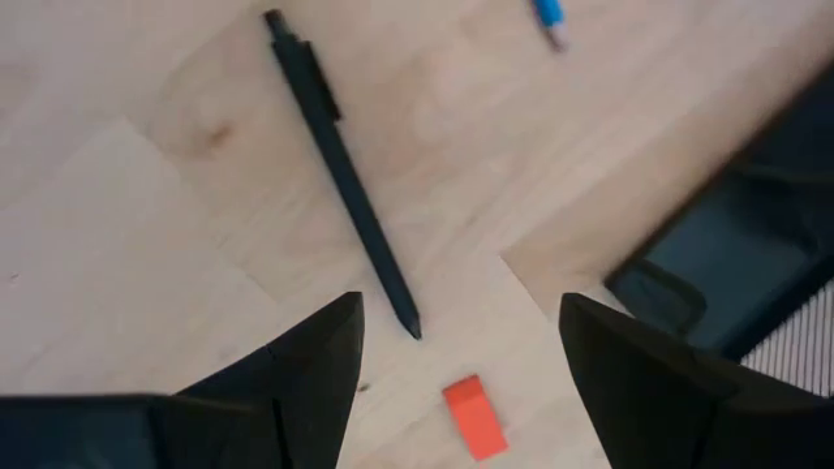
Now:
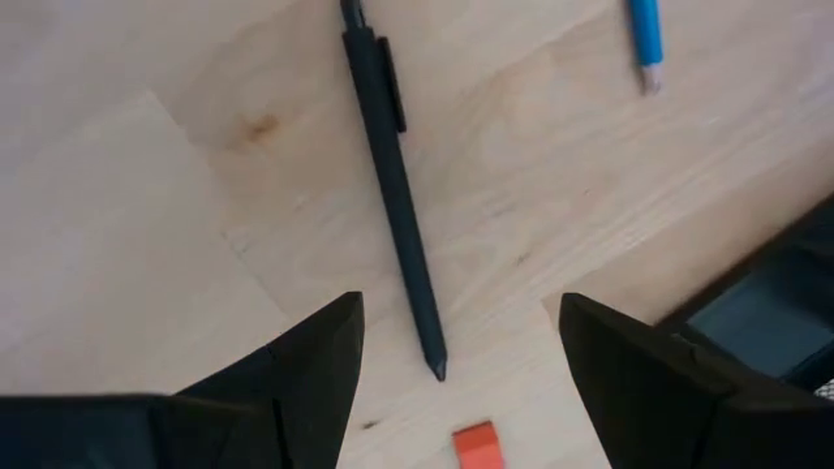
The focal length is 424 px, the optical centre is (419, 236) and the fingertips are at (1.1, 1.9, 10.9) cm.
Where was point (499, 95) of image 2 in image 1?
[421, 75]
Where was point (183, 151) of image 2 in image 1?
[157, 164]
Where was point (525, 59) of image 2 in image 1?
[438, 39]
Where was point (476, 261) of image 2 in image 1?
[430, 225]
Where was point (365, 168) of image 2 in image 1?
[313, 157]
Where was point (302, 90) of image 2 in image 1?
[248, 96]
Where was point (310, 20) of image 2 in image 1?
[244, 36]
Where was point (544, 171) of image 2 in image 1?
[476, 135]
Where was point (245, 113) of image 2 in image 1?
[203, 124]
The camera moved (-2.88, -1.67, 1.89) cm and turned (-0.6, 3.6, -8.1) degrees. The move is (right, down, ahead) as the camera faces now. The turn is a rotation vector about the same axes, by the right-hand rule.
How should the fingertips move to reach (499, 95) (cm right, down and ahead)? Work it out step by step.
In image 1: (421, 75)
Lens distortion: small
With the camera's turn undone = (421, 75) rotated by (0.6, -3.6, 8.1) degrees = (417, 70)
Shift in x = 417 - 499 = -82 px
Pixels from centre = 417 - 419 = -2 px
Depth = (focal length * move right - pixels from centre * move ahead) / shift = (424 * (-2.88) - (-2) * 1.89) / (-82) = (-1221.12 - (-3.78)) / (-82) = -1217.34 / (-82) = 14.8 cm
Right of the camera = (x - centre x) * depth / focal length = (499 - 419) * 14.8 / 424 = 2.8 cm
Down from the camera = (y - centre y) * depth / focal length = (95 - 236) * 14.8 / 424 = -4.9 cm
Offset = (right, down, depth) - fingertips = (2.8, -4.9, 14.8) - (1.1, 1.9, 10.9) = (1.7, -6.8, 3.9) cm
Is that point where the fingertips would close? no
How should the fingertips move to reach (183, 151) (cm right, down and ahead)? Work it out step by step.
In image 1: (157, 164)
Lens distortion: small
With the camera's turn undone = (157, 164) rotated by (0.6, -3.6, 8.1) degrees = (132, 117)
Shift in x = 132 - 183 = -51 px
Pixels from centre = 132 - 419 = -287 px
Depth = (focal length * move right - pixels from centre * move ahead) / shift = (424 * (-2.88) - (-287) * 1.89) / (-51) = (-1221.12 - (-542.43)) / (-51) = -678.69 / (-51) = 13.3 cm
Right of the camera = (x - centre x) * depth / focal length = (183 - 419) * 13.3 / 424 = -7.4 cm
Down from the camera = (y - centre y) * depth / focal length = (151 - 236) * 13.3 / 424 = -2.7 cm
Offset = (right, down, depth) - fingertips = (-7.4, -2.7, 13.3) - (1.1, 1.9, 10.9) = (-8.5, -4.6, 2.4) cm
Is that point where the fingertips would close? no
